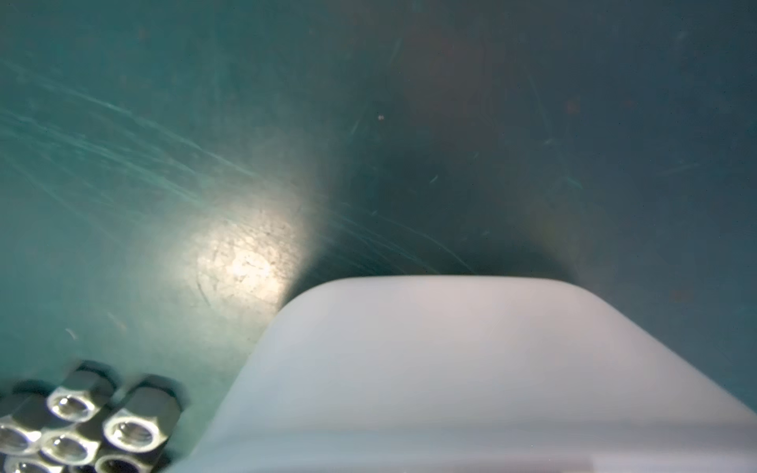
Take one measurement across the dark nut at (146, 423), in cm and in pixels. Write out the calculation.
True size ~ 2.4 cm
Edge pixels: (124, 403), (164, 440)
Size in the image = sqrt((164 - 124)**2 + (440 - 403)**2) = 54 px
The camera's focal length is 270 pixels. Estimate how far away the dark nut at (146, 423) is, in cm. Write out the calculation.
Distance from the camera = focal length * true size / size in the image = 270 * 2.4 / 54 = 12.0 cm
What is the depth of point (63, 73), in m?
0.075
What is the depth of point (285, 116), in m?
0.080
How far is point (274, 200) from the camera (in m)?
0.089
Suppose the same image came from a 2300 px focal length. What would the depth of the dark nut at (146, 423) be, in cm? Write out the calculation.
Distance from the camera = focal length * true size / size in the image = 2300 * 2.4 / 54 = 102.2 cm
